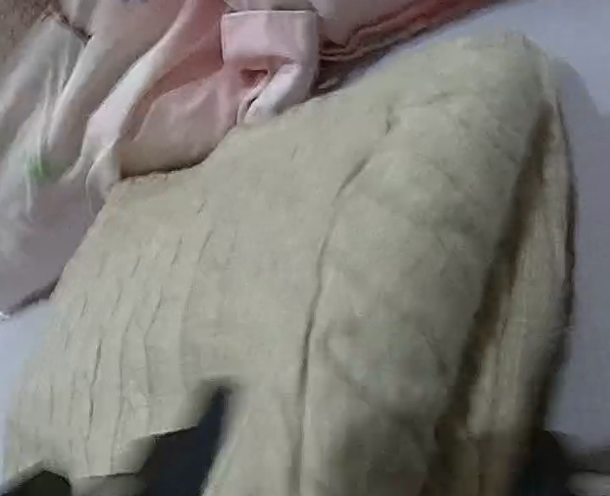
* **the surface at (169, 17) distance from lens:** 245 mm.
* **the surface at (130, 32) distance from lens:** 245 mm.
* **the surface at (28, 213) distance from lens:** 332 mm.
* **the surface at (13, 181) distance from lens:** 311 mm.
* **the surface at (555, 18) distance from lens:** 157 mm.
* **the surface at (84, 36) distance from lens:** 244 mm.
